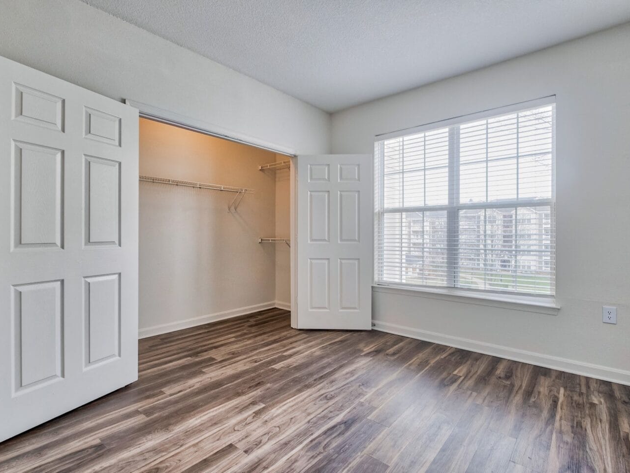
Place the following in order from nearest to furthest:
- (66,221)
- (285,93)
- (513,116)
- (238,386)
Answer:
(66,221), (238,386), (513,116), (285,93)

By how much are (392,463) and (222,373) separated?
59.2 inches

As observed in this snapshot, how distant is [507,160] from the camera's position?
290 centimetres

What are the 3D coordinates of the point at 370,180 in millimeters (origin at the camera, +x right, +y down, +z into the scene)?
(646, -639, 3719)

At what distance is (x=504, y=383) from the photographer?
2.40 m

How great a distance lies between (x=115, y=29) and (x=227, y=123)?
1.02m

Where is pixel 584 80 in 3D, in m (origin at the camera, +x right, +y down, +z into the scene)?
(2.13, -1.24, 2.51)

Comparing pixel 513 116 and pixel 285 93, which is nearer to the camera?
pixel 513 116

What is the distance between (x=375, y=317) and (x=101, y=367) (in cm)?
265

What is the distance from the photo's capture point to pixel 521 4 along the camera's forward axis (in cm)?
215

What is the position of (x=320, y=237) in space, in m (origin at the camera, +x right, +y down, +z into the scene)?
(0.07, 0.01, 3.78)

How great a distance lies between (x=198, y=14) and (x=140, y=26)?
0.50m

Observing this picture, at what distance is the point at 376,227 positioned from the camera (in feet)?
12.6

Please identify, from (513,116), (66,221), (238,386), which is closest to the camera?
(66,221)

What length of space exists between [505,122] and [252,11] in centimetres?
232

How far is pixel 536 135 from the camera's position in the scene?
9.02 feet

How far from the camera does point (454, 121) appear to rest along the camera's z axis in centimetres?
319

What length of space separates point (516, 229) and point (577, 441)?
1.67m

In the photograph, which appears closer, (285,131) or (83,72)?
(83,72)

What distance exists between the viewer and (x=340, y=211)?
12.3 feet

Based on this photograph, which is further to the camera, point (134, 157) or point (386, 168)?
point (386, 168)

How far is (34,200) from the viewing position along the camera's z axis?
1.88 metres

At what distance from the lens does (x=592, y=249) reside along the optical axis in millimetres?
2477
